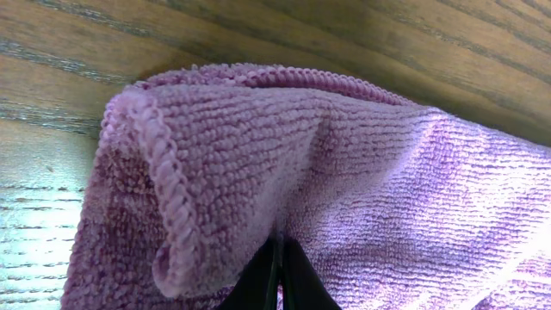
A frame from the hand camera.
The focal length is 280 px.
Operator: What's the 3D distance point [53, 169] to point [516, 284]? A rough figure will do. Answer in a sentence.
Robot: They're about 7 in apart.
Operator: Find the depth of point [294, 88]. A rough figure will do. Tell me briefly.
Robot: Around 3 in.
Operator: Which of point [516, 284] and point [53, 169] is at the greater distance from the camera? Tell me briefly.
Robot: Point [516, 284], I'd say.
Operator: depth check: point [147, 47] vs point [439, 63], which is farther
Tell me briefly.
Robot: Looks like point [439, 63].
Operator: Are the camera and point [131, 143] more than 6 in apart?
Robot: Nope
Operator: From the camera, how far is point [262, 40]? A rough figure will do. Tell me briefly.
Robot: 3 in.
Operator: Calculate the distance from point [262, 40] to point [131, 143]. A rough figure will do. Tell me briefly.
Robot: Approximately 2 in.
